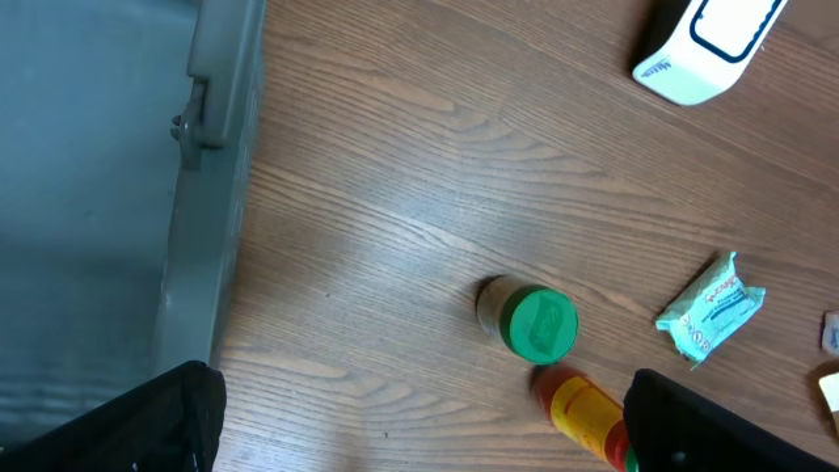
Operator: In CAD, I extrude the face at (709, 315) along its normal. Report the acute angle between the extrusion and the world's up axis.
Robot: about 3°
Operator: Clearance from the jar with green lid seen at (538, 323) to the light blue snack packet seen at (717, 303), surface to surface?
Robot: about 160 mm
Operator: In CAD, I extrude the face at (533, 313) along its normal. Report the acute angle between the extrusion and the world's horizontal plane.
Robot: about 89°
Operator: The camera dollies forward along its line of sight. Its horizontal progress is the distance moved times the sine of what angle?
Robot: about 12°
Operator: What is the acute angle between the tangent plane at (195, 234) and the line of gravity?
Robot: about 83°
